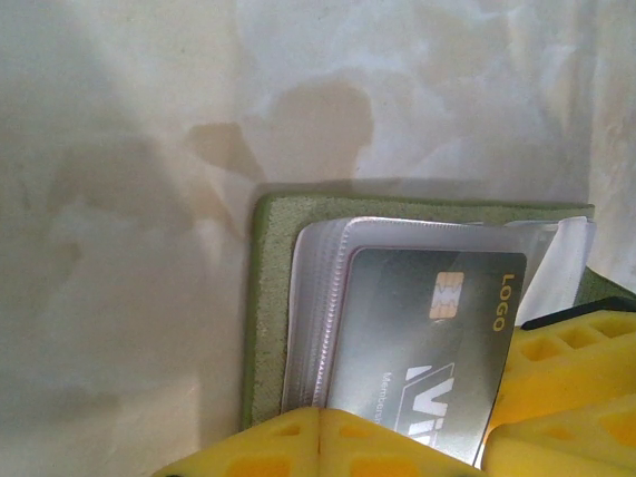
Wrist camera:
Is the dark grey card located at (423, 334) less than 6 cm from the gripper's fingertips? Yep.
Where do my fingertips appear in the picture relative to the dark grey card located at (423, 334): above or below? Below.
